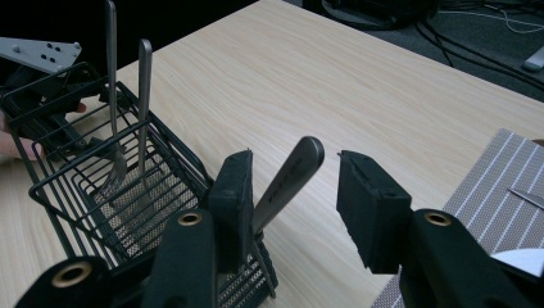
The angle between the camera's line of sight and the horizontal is 52°.
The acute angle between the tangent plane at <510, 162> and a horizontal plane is 0°.
